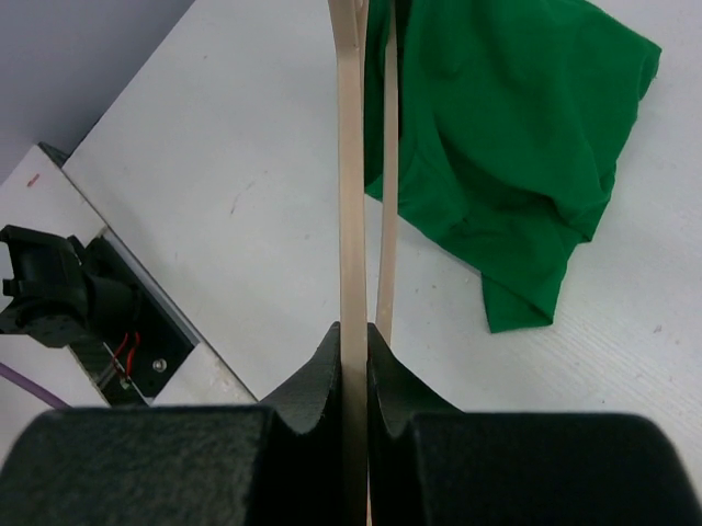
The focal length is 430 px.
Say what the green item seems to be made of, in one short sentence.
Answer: It seems to be made of fabric.
Estimate the camera's range to the spot at (x=117, y=369). (Unit: inches) Format: JSON
Answer: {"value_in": 18.0}
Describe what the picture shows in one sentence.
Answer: A robot gripper with black parts and thin tan strips is seen over a white surface with a crumpled green cloth on it, and a black mechanical part with red wires is at the left.
distance from camera to the spot at (x=505, y=143)? (Unit: inches) Format: JSON
Answer: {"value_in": 12.6}
The spot at (x=499, y=341) to the spot at (x=505, y=143), how far? (Unit: inches) Format: JSON
Answer: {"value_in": 6.2}
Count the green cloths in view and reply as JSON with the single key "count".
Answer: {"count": 1}
